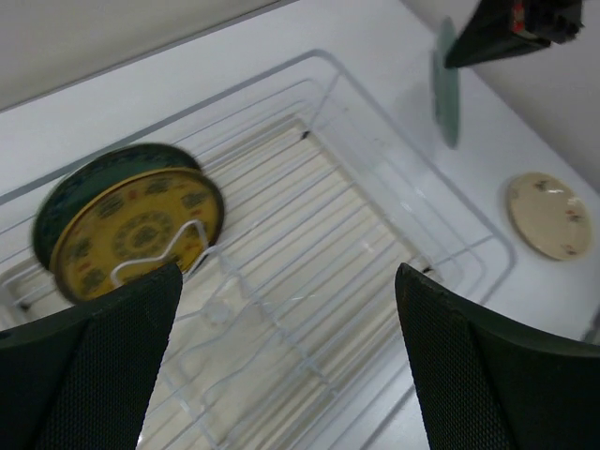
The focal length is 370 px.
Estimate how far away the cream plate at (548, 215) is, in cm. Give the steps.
Actual size ~ 15.3 cm
Opposite edges: (513, 180), (584, 251)
Size in the image = sqrt((584 - 513)**2 + (251 - 180)**2) = 100 px
Distance = focal length * actual size / size in the image = 370 * 15.3 / 100 = 56.6 cm
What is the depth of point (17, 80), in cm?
42.6
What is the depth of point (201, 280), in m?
0.40
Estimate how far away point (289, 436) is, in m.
0.36
